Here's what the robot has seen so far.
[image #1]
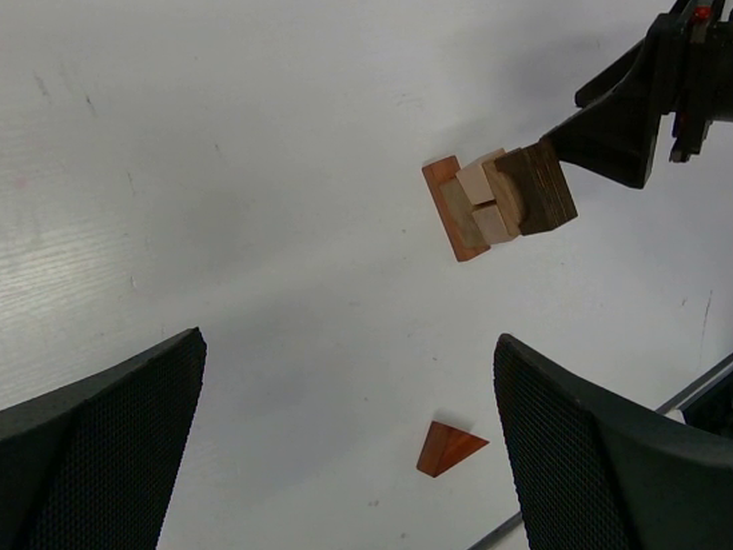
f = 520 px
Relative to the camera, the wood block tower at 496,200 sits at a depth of 39 centimeters.
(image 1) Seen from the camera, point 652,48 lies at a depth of 28 centimeters.
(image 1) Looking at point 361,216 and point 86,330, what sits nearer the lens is point 86,330.
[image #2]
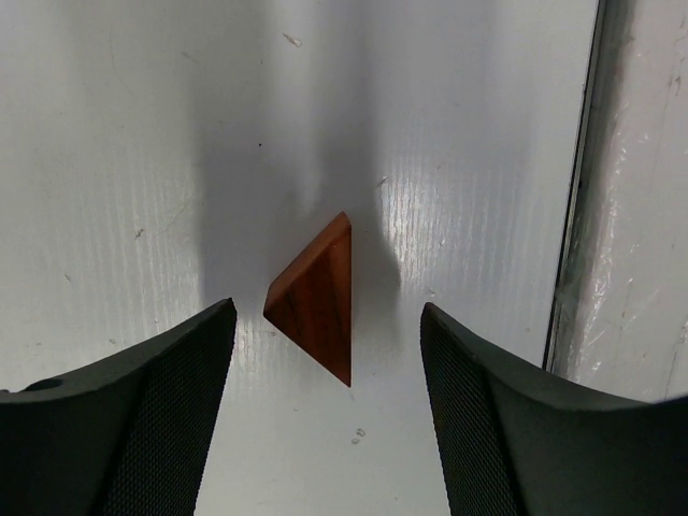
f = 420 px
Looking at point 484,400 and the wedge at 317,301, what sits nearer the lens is point 484,400.
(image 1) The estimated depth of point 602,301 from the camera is 54 centimeters.
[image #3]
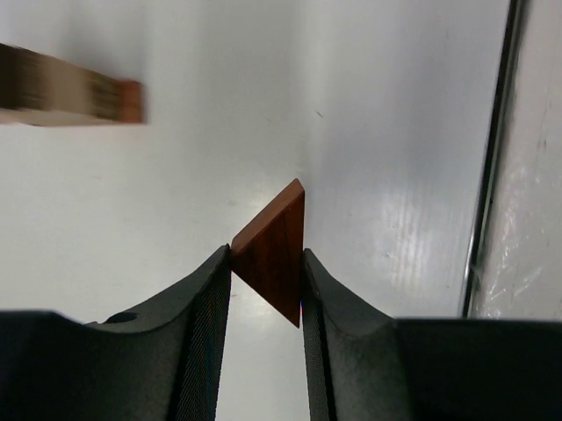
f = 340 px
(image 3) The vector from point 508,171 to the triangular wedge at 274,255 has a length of 18 centimeters.
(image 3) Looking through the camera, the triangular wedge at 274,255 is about 14 centimeters away.
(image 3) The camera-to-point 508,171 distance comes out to 22 centimeters.
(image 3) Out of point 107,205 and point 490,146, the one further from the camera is point 107,205.
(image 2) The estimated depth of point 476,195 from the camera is 16 centimeters.
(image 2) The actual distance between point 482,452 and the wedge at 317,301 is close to 7 centimeters.
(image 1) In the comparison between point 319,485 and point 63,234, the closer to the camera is point 63,234.
